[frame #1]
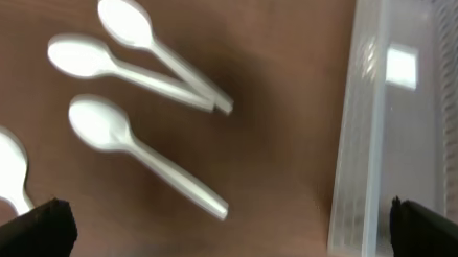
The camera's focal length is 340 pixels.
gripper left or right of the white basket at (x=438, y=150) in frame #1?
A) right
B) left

B)

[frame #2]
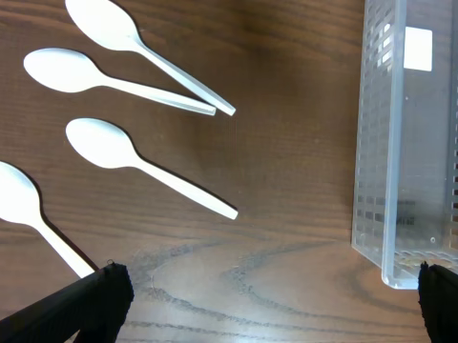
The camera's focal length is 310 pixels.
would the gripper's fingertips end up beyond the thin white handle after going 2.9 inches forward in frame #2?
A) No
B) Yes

A)

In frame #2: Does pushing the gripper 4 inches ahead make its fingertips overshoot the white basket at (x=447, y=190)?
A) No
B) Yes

A)

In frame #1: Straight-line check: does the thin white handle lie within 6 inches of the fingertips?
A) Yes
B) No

B)

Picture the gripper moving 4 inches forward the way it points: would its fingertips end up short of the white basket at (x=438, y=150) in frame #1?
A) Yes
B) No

A)

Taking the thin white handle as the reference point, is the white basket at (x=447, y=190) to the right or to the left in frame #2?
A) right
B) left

A)

